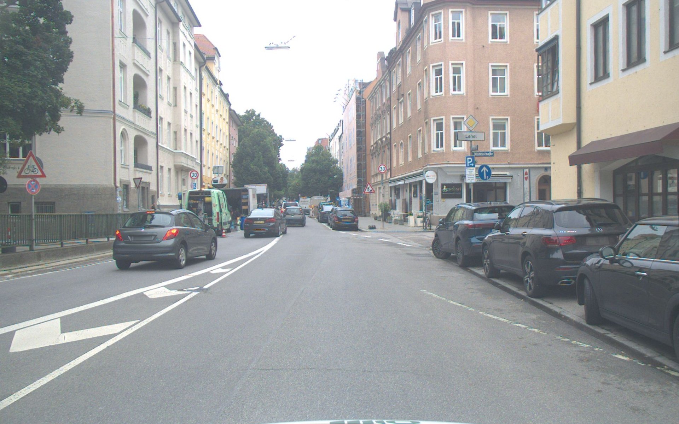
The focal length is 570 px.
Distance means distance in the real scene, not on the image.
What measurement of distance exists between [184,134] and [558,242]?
43.7m

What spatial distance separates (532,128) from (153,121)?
26383mm

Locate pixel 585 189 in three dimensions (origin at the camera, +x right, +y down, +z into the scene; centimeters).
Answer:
(809, -62, 1924)

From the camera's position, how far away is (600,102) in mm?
18200

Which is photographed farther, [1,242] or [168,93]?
[168,93]

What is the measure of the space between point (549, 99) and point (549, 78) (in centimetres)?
71

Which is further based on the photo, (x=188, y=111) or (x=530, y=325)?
(x=188, y=111)

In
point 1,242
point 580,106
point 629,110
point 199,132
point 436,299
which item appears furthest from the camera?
point 199,132

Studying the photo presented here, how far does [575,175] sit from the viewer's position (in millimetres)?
19908

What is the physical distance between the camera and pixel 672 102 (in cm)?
1459

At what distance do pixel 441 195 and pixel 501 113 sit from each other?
6520 mm

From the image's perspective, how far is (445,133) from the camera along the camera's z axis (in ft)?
121

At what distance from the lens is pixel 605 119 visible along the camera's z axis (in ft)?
58.7

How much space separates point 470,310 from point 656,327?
297cm

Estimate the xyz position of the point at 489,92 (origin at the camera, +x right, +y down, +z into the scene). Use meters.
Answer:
(9.50, -7.28, 37.45)

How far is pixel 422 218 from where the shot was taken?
3819 cm

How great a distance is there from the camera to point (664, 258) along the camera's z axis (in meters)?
5.94

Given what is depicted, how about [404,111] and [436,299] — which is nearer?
[436,299]

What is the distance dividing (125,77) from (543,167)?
88.5ft

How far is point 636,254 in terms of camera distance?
6861mm

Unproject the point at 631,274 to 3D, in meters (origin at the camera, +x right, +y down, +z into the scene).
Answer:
(3.29, 0.73, 6.56)

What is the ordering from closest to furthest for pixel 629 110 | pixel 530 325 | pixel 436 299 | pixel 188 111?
pixel 530 325 → pixel 436 299 → pixel 629 110 → pixel 188 111

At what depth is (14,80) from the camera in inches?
669
